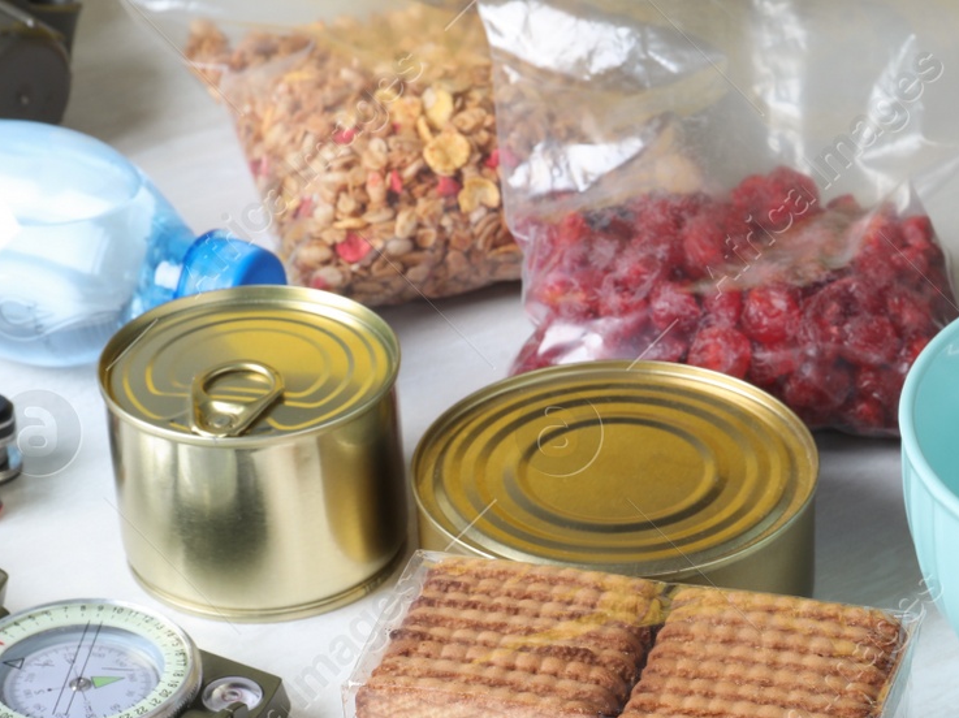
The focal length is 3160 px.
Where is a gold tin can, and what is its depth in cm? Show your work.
Pixel: (627, 475)
Edges: (414, 458), (810, 492)
Apparent size = sqrt((810 - 414)**2 + (492 - 458)**2) = 397 px
Physical size ~ 10.0 cm
Depth = focal length * physical size / apparent size = 3160 * 10.0 / 397 = 79.6 cm
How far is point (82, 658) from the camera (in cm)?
75.8
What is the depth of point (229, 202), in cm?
95.4
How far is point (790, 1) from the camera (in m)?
0.850
